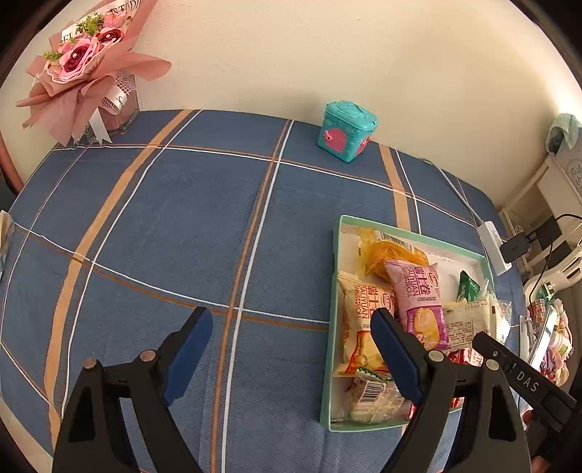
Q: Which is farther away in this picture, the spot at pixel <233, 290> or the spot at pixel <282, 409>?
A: The spot at pixel <233, 290>.
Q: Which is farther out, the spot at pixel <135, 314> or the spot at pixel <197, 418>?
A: The spot at pixel <135, 314>.
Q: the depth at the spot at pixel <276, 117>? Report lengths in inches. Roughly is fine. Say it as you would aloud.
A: Sixteen inches.
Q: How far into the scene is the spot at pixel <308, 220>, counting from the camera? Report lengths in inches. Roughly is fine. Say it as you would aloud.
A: Eleven inches.
